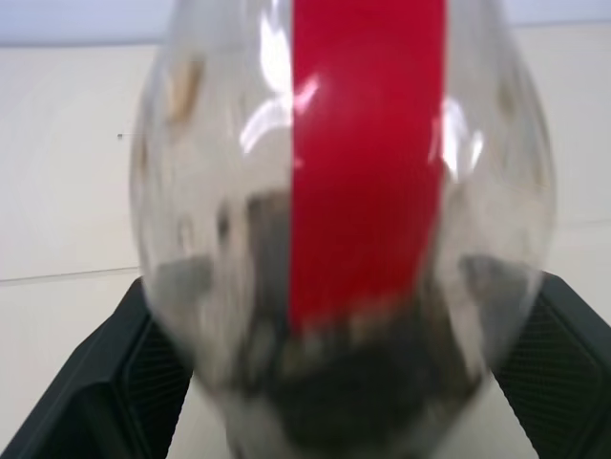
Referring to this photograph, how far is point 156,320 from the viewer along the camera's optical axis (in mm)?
65

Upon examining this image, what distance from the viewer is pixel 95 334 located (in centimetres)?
6.5

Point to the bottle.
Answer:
[363, 143]

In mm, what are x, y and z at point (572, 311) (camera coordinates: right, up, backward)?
(49, -15, -68)

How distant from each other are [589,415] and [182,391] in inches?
2.94

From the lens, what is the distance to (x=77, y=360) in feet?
0.200

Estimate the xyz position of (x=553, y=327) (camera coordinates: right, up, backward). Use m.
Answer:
(0.046, -0.018, -0.068)

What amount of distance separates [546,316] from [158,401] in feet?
0.242

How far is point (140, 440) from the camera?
63 millimetres

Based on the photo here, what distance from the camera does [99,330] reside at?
2.59 inches

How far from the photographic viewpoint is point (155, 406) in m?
0.067

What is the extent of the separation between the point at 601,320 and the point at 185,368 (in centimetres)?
8.1

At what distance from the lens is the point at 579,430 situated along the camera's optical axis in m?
0.062

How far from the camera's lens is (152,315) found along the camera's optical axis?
6.5 centimetres
